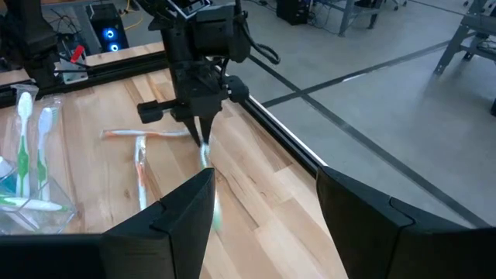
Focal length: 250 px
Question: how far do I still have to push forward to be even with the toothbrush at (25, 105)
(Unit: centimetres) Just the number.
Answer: 20.9

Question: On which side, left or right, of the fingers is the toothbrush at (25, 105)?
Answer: left

